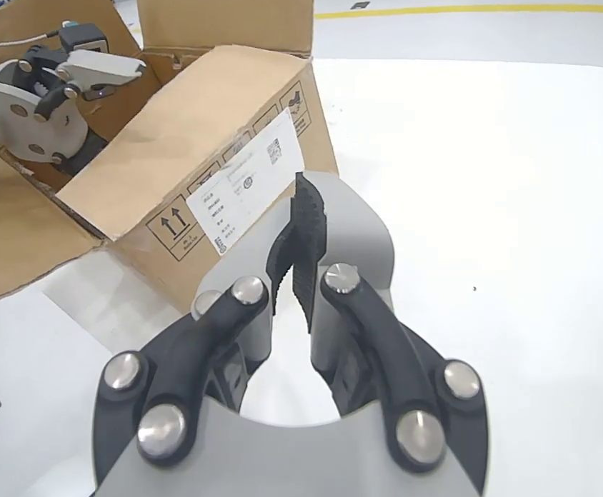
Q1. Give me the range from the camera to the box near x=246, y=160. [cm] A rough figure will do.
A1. Looks like 28 centimeters.

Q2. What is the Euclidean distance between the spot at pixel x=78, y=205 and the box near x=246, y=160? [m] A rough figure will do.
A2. About 0.13 meters, straight-line.

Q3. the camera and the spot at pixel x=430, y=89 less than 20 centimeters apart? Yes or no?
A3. no

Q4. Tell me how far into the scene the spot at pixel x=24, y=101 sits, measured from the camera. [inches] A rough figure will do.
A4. Roughly 8 inches.

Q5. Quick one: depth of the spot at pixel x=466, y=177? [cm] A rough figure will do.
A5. I'd say 37 centimeters.

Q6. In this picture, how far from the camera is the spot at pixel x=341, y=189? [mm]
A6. 113 millimeters.

